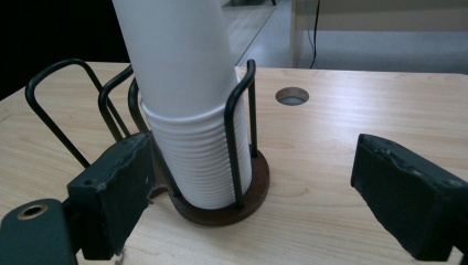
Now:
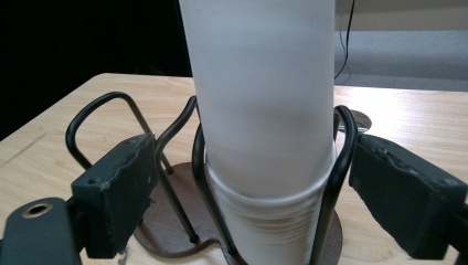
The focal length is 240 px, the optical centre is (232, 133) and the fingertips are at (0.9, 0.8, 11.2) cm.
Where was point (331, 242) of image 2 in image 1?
[259, 183]
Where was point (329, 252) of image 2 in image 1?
[256, 190]
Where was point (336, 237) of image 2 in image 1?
[263, 179]
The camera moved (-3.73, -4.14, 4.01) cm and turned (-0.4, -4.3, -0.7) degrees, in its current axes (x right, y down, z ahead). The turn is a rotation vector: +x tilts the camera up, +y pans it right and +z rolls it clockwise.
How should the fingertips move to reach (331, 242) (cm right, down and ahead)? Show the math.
Match in image 1: (259, 183)
Lens distortion: small
Without the rotation = (259, 183) rotated by (0.4, 4.3, 0.7) degrees = (277, 182)
Disparity in y = 182 - 242 = -60 px
Pixels from centre = 182 - 133 = 49 px
Depth = (focal length * move down - pixels from centre * move ahead) / disparity = (240 * (-4.14) - 49 * 4.01) / (-60) = (-993.6 - 196.49) / (-60) = -1190.09 / (-60) = 19.8 cm
Right of the camera = (x - centre x) * depth / focal length = (331 - 232) * 19.8 / 240 = 8.2 cm
Down from the camera = (y - centre y) * depth / focal length = (242 - 133) * 19.8 / 240 = 9.0 cm
From the fingertips = (right, down, depth) - fingertips = (8.2, 9.0, 19.8) - (0.9, 0.8, 11.2) = (7.3, 8.2, 8.6) cm
Would closing now pinch that exact spot? no
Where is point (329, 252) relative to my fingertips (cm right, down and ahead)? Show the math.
Match in image 1: (256, 190)
Lens distortion: small
Without the rotation = (256, 190) rotated by (0.4, 4.3, 0.7) degrees = (274, 189)
Disparity in y = 189 - 252 = -63 px
Pixels from centre = 189 - 133 = 56 px
Depth = (focal length * move down - pixels from centre * move ahead) / disparity = (240 * (-4.14) - 56 * 4.01) / (-63) = (-993.6 - 224.56) / (-63) = -1218.16 / (-63) = 19.3 cm
Right of the camera = (x - centre x) * depth / focal length = (329 - 232) * 19.3 / 240 = 7.8 cm
Down from the camera = (y - centre y) * depth / focal length = (252 - 133) * 19.3 / 240 = 9.6 cm
From the fingertips = (right, down, depth) - fingertips = (7.8, 9.6, 19.3) - (0.9, 0.8, 11.2) = (6.9, 8.8, 8.1) cm
Would closing now pinch that exact spot? no
